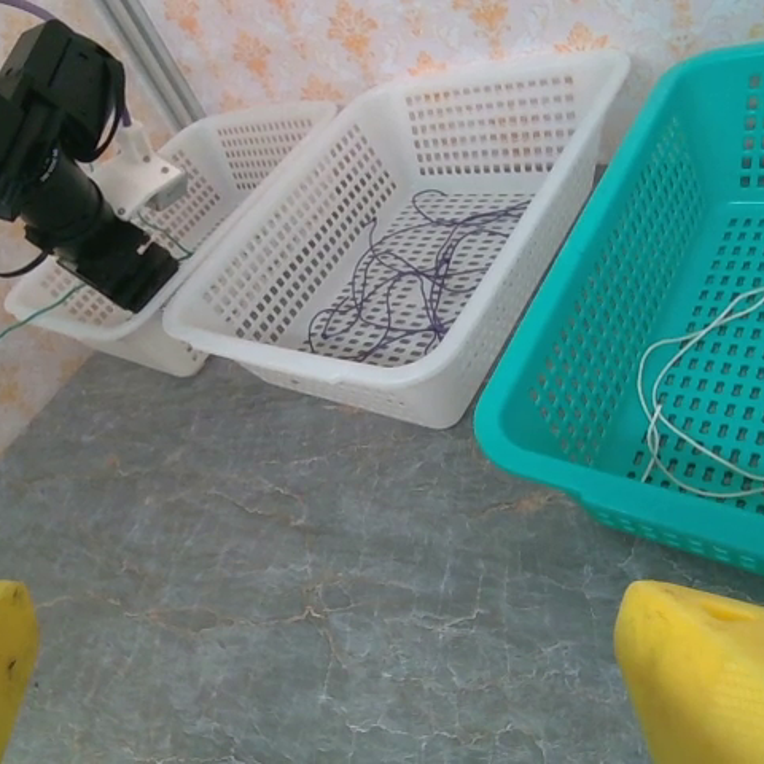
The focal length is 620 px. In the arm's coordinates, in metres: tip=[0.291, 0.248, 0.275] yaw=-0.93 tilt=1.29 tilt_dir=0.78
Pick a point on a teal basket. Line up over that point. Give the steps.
Teal basket: at (556, 398)
Going straight down, the gripper lands: below the picture
Offset right in the picture ≈ 0.050 m
Offset up in the picture ≈ 0.187 m
Picture right, in the arm's axes = (cos(yaw), sin(yaw)) = (cos(-0.93), sin(-0.93)) = (0.598, -0.802)
Picture up, in the arm's axes = (-sin(yaw), cos(yaw)) = (0.802, 0.598)
Move = offset right × picture right + offset up × picture up = 0.050 × (0.598, -0.802) + 0.187 × (0.802, 0.598) = (0.180, 0.072) m
New position = tip + move = (0.291, 0.248) + (0.180, 0.072) = (0.471, 0.320) m
Length of the move = √(0.180² + 0.072²) = 0.194 m
Lined up already (within 0.02 m)? 0.194 ≥ 0.02, so no
